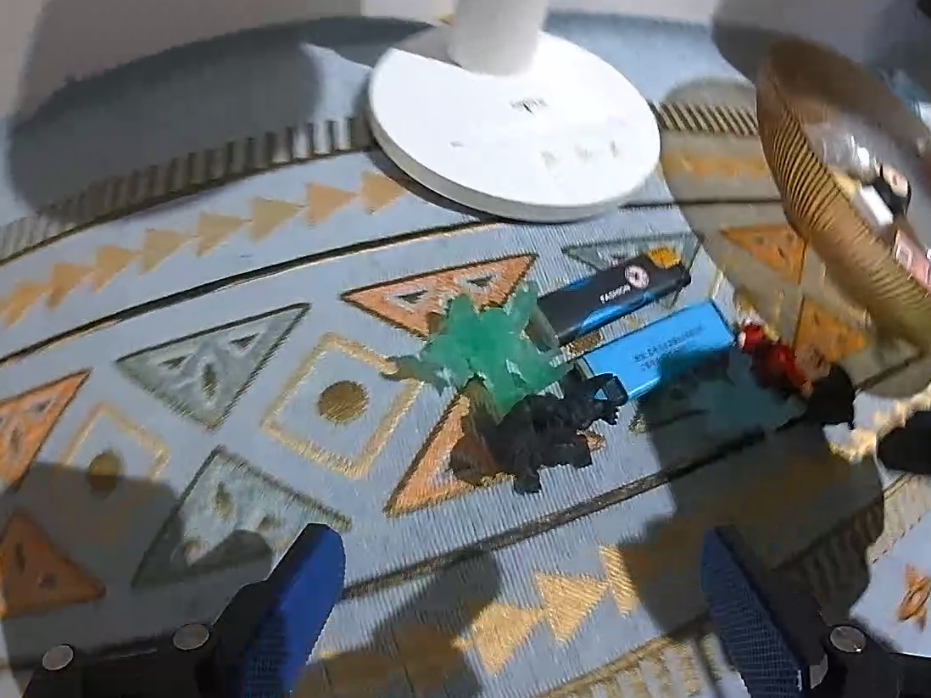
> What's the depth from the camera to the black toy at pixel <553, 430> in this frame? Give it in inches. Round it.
Roughly 7 in
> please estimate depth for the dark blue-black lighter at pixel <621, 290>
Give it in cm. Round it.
Roughly 22 cm
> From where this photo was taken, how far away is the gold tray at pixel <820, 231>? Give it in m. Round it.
Roughly 0.23 m
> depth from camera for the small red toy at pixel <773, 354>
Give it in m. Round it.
Roughly 0.22 m
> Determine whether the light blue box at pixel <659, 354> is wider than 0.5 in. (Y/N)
Y
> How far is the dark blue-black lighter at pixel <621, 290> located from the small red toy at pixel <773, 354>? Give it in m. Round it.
Roughly 0.08 m
